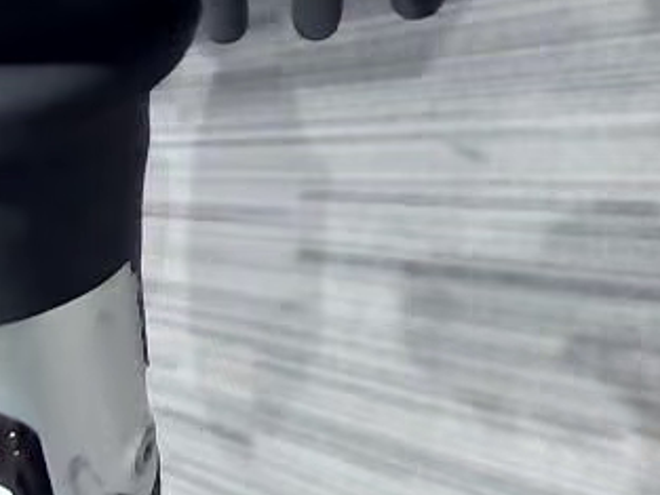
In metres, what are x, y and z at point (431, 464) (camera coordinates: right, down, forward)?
(0.103, 0.226, 0.715)

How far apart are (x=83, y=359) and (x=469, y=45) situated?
678 millimetres

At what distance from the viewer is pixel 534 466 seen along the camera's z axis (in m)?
0.664

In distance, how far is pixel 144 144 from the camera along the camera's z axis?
0.236 ft

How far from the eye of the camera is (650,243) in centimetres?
61.3

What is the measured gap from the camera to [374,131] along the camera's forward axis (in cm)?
74.8

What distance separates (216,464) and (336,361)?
9.33 inches

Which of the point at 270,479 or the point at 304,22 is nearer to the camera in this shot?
the point at 304,22

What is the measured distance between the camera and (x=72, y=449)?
0.077 meters

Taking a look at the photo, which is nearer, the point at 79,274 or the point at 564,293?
the point at 79,274

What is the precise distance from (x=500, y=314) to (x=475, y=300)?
2.8cm

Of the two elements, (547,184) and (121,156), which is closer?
(121,156)

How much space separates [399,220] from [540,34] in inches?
9.48

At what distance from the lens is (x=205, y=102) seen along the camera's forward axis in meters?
0.891

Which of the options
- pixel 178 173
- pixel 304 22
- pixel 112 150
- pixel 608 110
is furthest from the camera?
pixel 178 173

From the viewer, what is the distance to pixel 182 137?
0.913m

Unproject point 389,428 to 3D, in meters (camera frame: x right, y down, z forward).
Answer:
(0.062, 0.198, 0.740)

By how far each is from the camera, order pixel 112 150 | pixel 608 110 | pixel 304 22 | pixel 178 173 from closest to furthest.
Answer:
pixel 112 150
pixel 304 22
pixel 608 110
pixel 178 173

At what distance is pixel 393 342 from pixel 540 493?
19.6 centimetres

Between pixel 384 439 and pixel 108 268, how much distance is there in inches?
27.77

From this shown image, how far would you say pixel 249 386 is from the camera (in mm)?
835

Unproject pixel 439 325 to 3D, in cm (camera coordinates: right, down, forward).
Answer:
(11.4, 8.1, 71.1)

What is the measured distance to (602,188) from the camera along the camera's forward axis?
2.067ft
